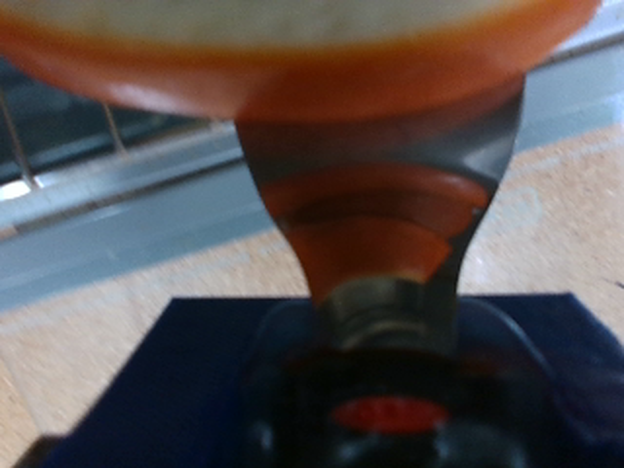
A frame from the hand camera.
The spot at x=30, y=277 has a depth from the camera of 17.7 centimeters.
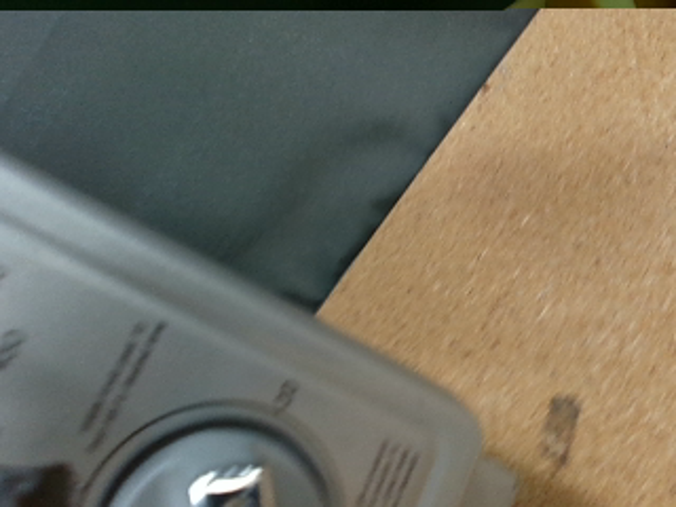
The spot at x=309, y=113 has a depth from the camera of 36.6 centimeters.
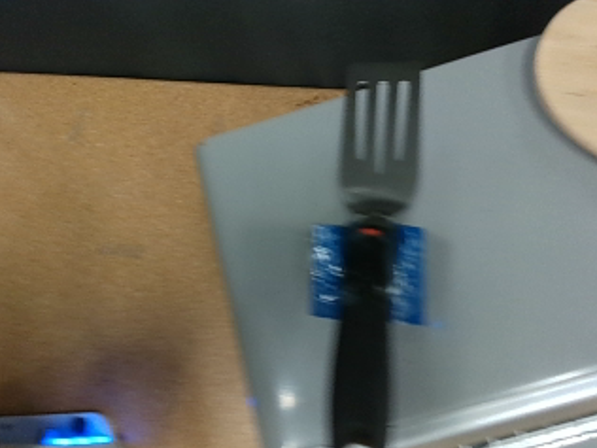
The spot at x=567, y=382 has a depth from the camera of 26.3 centimeters.
